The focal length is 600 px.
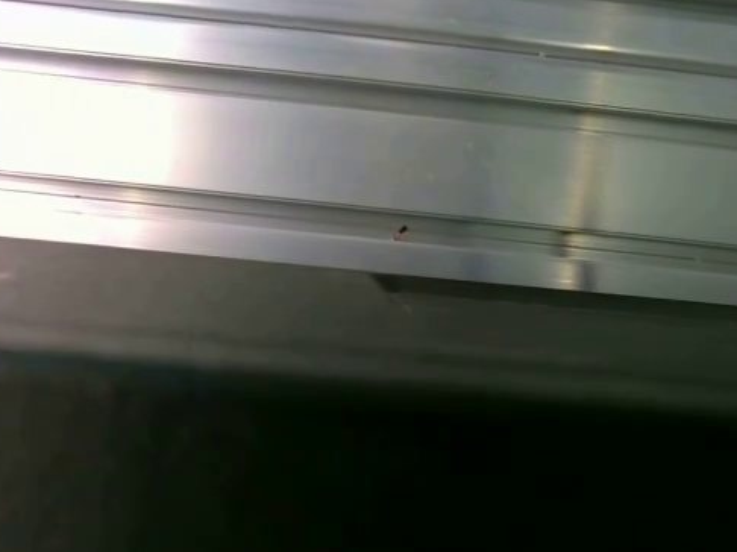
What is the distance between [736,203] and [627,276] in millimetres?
42

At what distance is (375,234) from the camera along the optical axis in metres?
0.197

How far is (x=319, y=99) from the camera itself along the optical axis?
0.190 metres

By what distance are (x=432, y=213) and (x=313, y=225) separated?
39mm

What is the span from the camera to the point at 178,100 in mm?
189

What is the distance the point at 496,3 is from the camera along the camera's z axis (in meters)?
0.188

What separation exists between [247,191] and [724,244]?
0.510 ft

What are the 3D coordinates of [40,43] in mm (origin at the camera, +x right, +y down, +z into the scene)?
(-102, -72, 182)

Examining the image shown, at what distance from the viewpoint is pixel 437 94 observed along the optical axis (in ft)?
0.626

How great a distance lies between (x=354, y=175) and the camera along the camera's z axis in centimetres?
19.2

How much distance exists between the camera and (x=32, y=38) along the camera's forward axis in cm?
18.2

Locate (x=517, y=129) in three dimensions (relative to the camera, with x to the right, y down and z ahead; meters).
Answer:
(0.048, -0.047, 0.193)

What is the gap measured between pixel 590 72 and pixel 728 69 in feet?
0.145

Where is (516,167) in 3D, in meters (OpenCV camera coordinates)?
(0.048, -0.035, 0.194)

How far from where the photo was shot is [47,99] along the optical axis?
18.5cm

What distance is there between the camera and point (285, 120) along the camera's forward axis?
190mm

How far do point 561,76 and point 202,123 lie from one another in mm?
115

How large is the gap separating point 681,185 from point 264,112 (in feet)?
0.448
